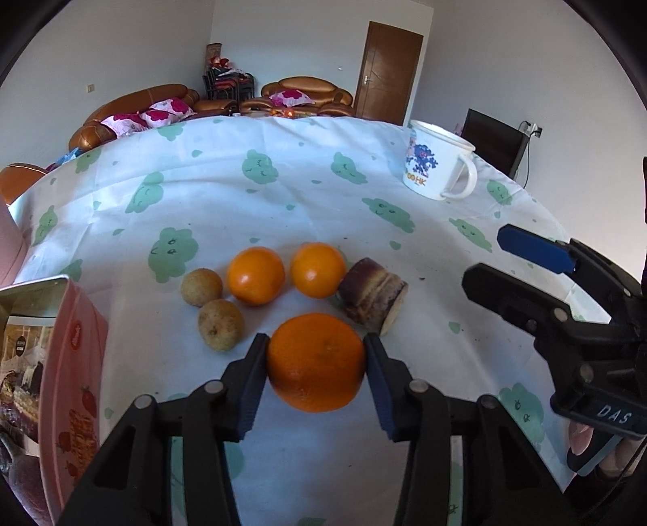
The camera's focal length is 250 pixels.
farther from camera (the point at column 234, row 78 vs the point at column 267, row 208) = The point at column 234, row 78
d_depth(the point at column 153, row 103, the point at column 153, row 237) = 158 centimeters
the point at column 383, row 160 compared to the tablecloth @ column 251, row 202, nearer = The tablecloth @ column 251, row 202
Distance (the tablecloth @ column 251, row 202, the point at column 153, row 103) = 296 centimeters
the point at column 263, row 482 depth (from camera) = 8 centimeters
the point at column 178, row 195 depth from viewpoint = 23 centimeters
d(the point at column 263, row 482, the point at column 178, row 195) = 27 centimeters
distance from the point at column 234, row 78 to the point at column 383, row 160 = 378 centimeters
